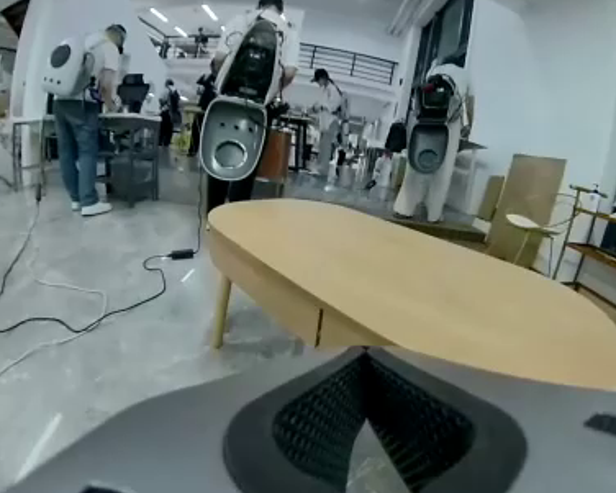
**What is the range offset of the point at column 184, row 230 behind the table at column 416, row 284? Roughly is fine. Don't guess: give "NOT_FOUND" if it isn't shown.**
1.28 metres.

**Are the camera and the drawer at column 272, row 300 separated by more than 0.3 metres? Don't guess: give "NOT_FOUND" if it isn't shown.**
Yep.

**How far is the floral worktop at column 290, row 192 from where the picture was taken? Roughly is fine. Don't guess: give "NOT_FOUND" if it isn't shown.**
NOT_FOUND

